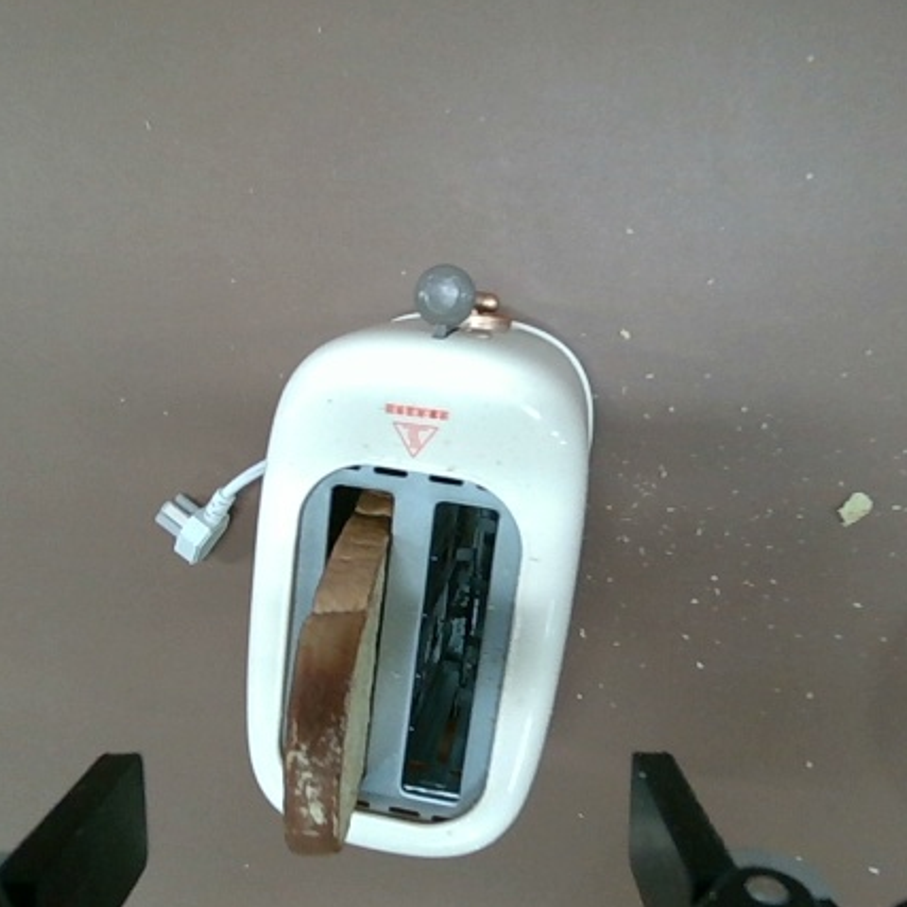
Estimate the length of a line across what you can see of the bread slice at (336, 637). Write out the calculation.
Actual size ~ 12.1 cm
Edges: (312, 852), (350, 516)
Size in the image = sqrt((350 - 312)**2 + (852 - 516)**2) = 338 px
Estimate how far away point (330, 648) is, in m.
0.267
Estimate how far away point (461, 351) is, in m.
0.313
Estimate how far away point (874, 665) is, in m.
0.464
